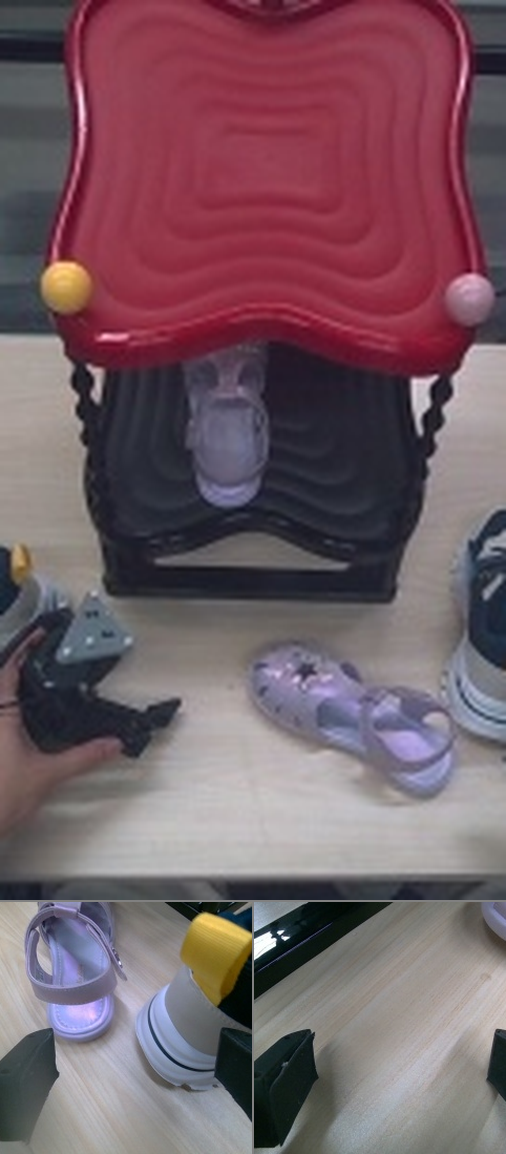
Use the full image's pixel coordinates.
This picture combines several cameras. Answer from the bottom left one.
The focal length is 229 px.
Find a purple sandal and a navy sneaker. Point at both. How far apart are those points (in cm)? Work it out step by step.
Purple sandal: pixel (74, 969), depth ≈ 19.9 cm
Navy sneaker: pixel (229, 1001), depth ≈ 10.1 cm
Difference across the image ≈ 9.5 cm
Depth difference = 19.9 − 10.1 = 9.8 cm
Total distance = √(difference across the image² + depth difference²) = √(9.5² + 9.8²) = 13.6 cm
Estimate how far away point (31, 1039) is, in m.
0.089
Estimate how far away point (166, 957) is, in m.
0.214
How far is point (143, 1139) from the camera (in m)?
0.151
